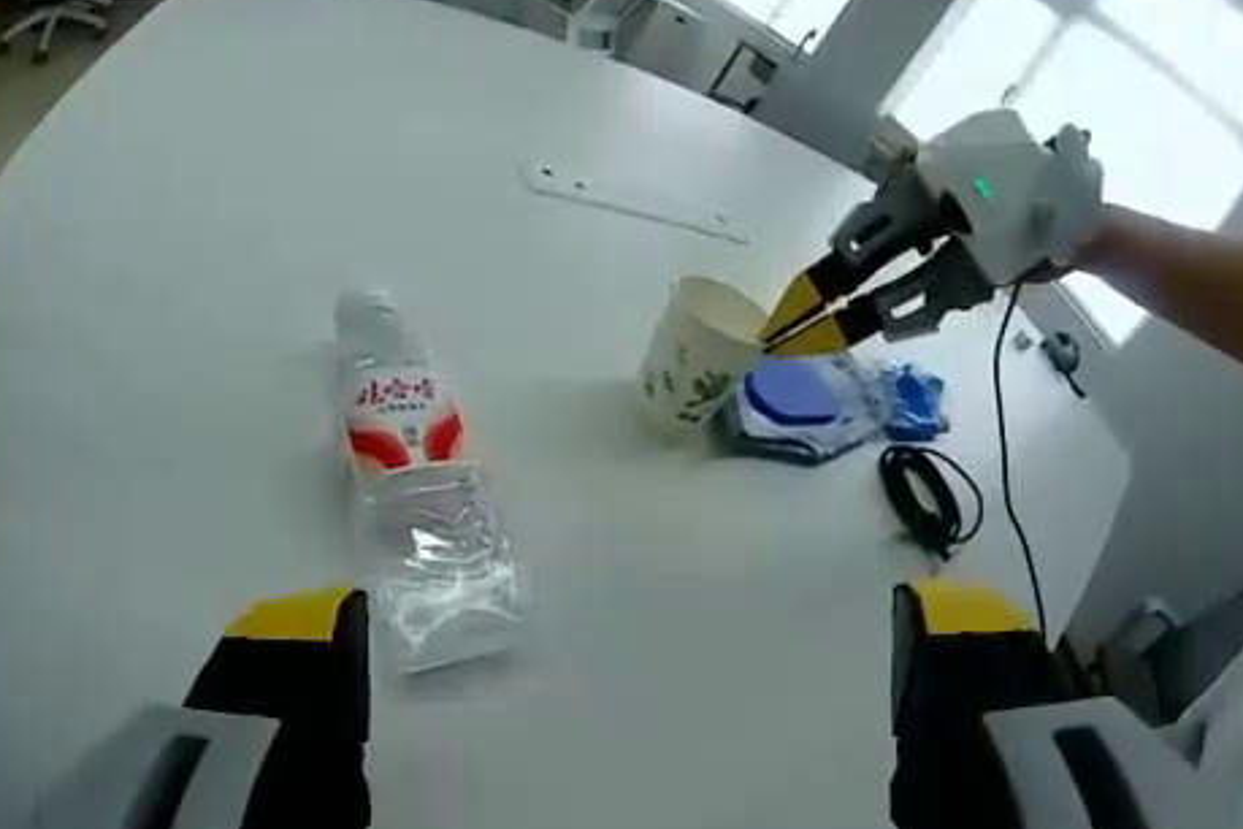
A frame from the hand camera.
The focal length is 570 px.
If the picture were reflected across its vertical centre line, is the paper cup then to the right or left of the bottle located at (442,572)? left
Does the paper cup fall short of being as close to the camera as the bottle located at (442,572)? yes
If this photo were flipped vertically, top to bottom, would the paper cup be on the left or right side of the bottle located at (442,572)? right
